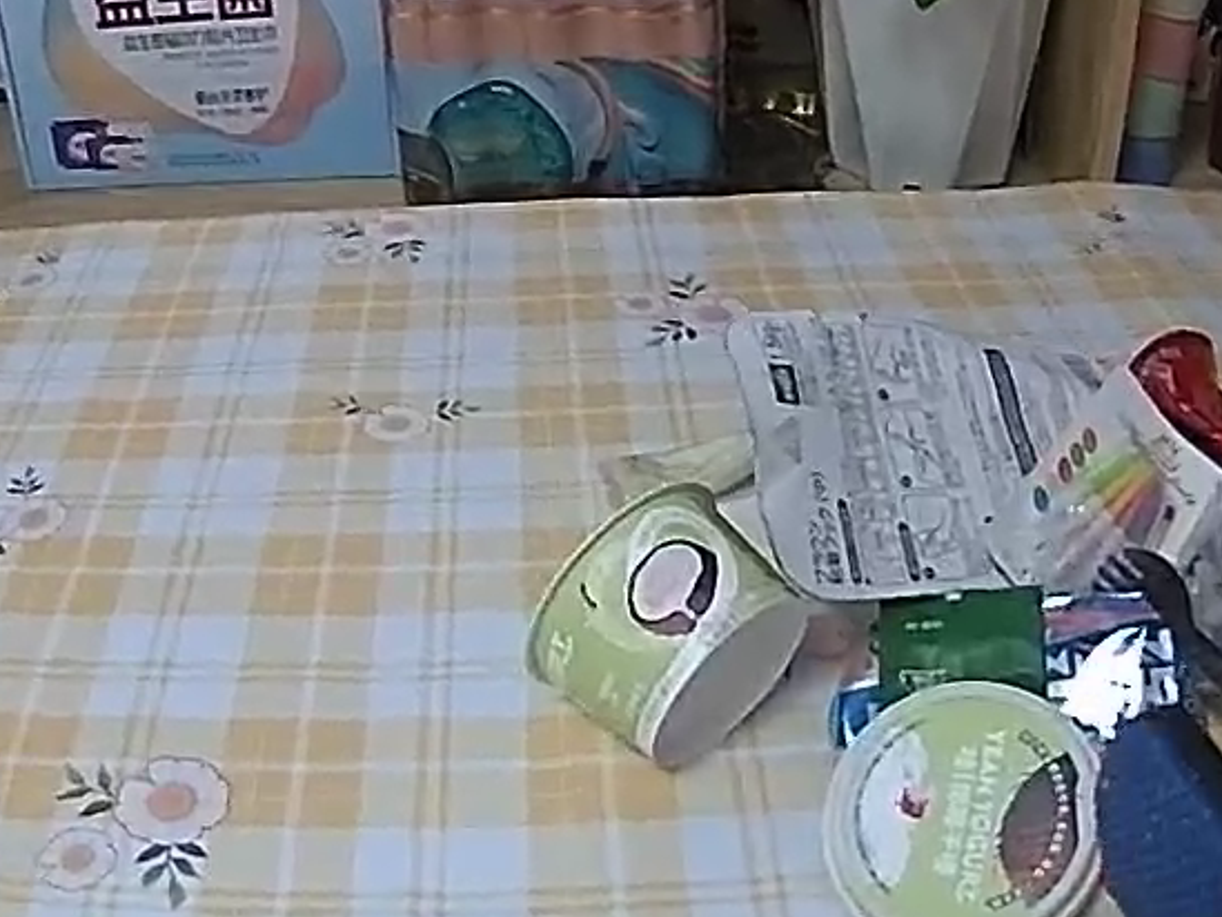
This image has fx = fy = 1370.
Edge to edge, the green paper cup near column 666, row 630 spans 7.4 cm.
